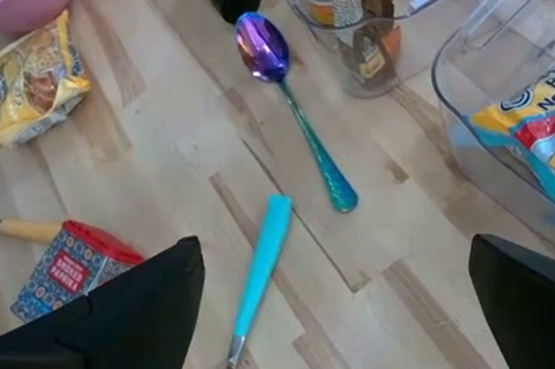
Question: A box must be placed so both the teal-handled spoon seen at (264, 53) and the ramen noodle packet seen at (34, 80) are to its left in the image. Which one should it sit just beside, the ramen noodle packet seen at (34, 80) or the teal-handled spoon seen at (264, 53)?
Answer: The teal-handled spoon.

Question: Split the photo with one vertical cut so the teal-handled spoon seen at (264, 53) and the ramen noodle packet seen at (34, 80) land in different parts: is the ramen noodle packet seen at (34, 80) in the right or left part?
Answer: Left.

